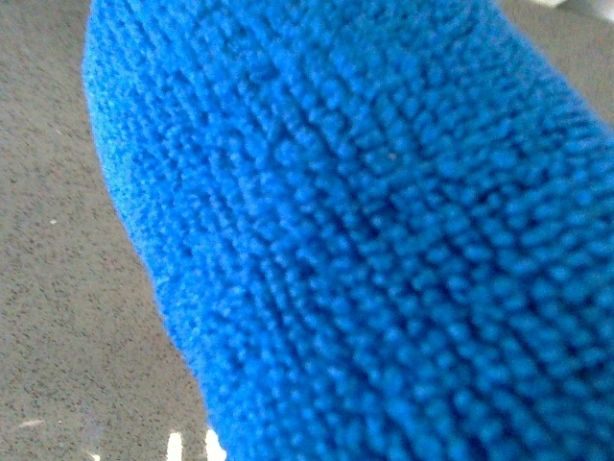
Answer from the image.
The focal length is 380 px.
depth check: pixel <467, 73> vs pixel <70, 90>, which is farther
Tell me briefly.
Depth comparison of pixel <467, 73> and pixel <70, 90>: the farther is pixel <70, 90>.
depth check: pixel <366, 65> vs pixel <77, 243>, which is farther
Tell me briefly.
Depth comparison of pixel <366, 65> and pixel <77, 243>: the farther is pixel <77, 243>.
depth check: pixel <119, 324> vs pixel <159, 294>, which is farther
Tell me briefly.
Depth comparison of pixel <119, 324> and pixel <159, 294>: the farther is pixel <119, 324>.
Give me the range from the camera to pixel <54, 234>. Tell me briefly.
Pixel <54, 234> has a depth from the camera of 31.9 centimeters.
Checking: how far is pixel <467, 73> from pixel <77, 243>? Tell me briefly.
The actual distance between pixel <467, 73> and pixel <77, 243> is close to 34.5 centimeters.
